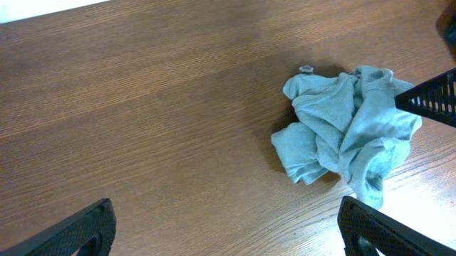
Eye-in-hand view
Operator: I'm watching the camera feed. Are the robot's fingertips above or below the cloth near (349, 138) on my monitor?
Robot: below
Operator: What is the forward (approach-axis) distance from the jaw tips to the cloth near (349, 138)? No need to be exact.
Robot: 0.16 m
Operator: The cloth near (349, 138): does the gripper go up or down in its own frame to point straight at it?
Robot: down
